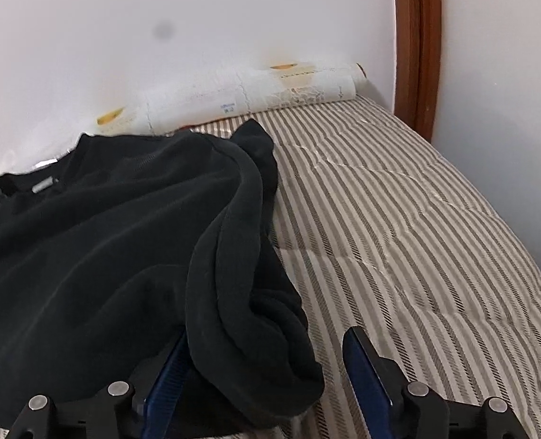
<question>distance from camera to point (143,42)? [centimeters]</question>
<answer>About 33.6cm</answer>
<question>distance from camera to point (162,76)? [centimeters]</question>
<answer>About 37.2cm</answer>
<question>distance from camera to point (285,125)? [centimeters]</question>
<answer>About 32.7cm</answer>
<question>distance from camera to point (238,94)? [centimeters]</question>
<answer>About 34.9cm</answer>
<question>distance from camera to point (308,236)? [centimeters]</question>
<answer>About 19.1cm</answer>
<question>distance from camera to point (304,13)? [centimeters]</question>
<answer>About 35.2cm</answer>
